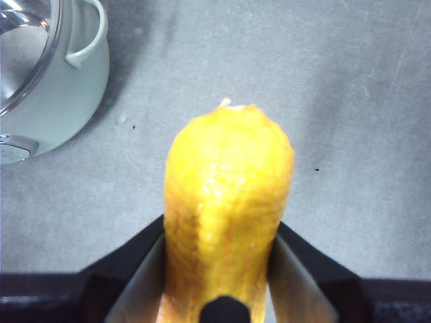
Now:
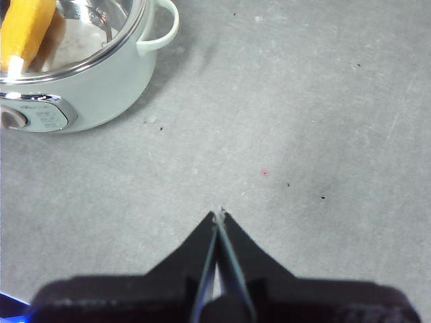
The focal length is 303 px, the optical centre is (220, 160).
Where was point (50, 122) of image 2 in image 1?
[12, 156]
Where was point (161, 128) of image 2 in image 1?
[134, 127]
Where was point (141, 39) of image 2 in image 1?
[70, 51]
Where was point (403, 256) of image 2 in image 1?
[415, 218]
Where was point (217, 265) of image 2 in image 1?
on the gripper
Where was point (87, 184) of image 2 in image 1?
[74, 197]
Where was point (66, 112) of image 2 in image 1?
[22, 144]
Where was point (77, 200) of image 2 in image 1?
[68, 215]
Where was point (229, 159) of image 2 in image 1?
hidden
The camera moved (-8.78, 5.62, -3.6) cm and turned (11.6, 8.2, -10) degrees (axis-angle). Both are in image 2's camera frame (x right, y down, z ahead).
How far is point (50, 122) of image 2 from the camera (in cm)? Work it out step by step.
In image 1: (12, 156)
Lens distortion: small
Corrected for the turn = (12, 156) rotated by (-11.6, -8.2, 10) degrees = (-62, 176)
Shift in x = -62 - 50 = -112 px
Pixels from centre = -62 - 220 = -282 px
Depth = (focal length * move right - pixels from centre * move ahead) / shift = (303 * (-8.78) - (-282) * (-3.6)) / (-112) = (-2660.34 - 1015.2) / (-112) = -3675.54 / (-112) = 32.8 cm
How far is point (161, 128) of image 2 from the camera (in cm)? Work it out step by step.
In image 1: (134, 127)
Lens distortion: small
Corrected for the turn = (134, 127) rotated by (-11.6, -8.2, 10) degrees = (88, 169)
Shift in x = 88 - 161 = -73 px
Pixels from centre = 88 - 220 = -132 px
Depth = (focal length * move right - pixels from centre * move ahead) / shift = (303 * (-8.78) - (-132) * (-3.6)) / (-73) = (-2660.34 - 475.2) / (-73) = -3135.54 / (-73) = 43.0 cm
